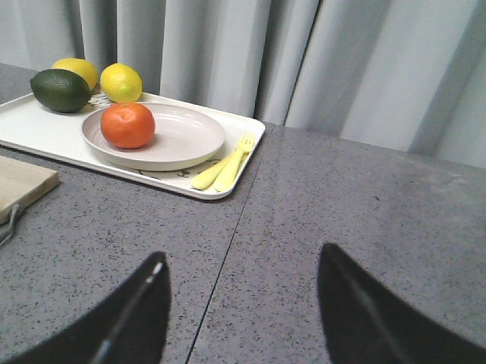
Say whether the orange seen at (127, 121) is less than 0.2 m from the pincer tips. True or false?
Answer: false
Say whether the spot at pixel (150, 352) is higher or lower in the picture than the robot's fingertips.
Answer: lower
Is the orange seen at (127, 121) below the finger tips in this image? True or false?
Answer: false
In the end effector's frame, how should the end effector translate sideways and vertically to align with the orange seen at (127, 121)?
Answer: 0.152 m left and 0.038 m down
